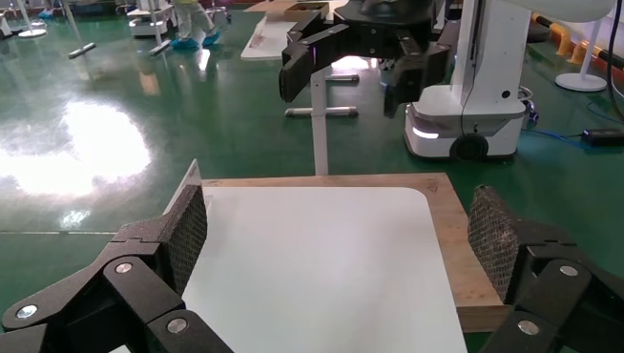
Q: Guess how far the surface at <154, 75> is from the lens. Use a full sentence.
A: The estimated depth of the surface at <154, 75> from the camera is 4.13 m.
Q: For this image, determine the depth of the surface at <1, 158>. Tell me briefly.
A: The surface at <1, 158> is at a depth of 2.81 m.
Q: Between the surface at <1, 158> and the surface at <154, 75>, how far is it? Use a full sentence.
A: Measured in 3D, the distance from the surface at <154, 75> to the surface at <1, 158> is 1.68 m.
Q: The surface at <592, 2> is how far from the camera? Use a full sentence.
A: The distance between the lens and the surface at <592, 2> is 0.55 m.
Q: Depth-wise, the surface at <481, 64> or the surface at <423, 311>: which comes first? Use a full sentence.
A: Comparing the surface at <481, 64> and the surface at <423, 311>, the smaller distance from the camera belongs to the surface at <423, 311>.
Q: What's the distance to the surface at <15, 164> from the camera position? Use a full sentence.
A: The camera is separated from the surface at <15, 164> by 2.75 m.
